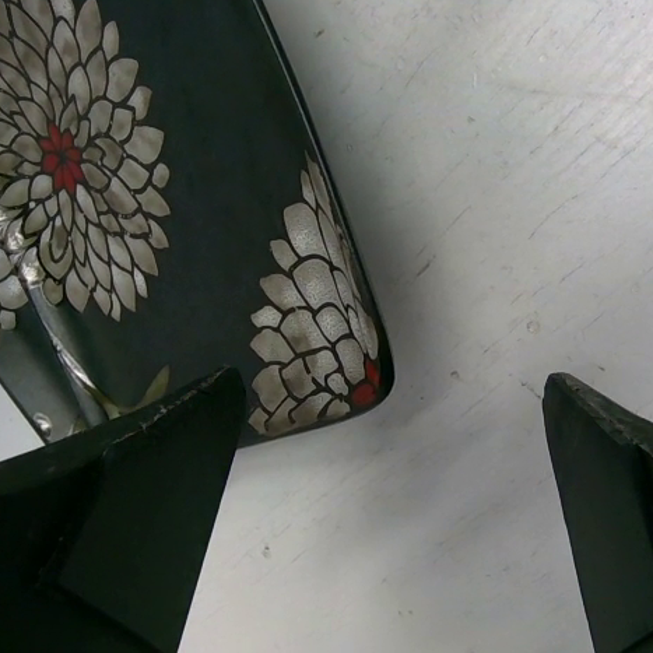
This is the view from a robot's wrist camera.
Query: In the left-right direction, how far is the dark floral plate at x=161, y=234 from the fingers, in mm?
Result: left by 91
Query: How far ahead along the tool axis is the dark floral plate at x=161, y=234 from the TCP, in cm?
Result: 7.7
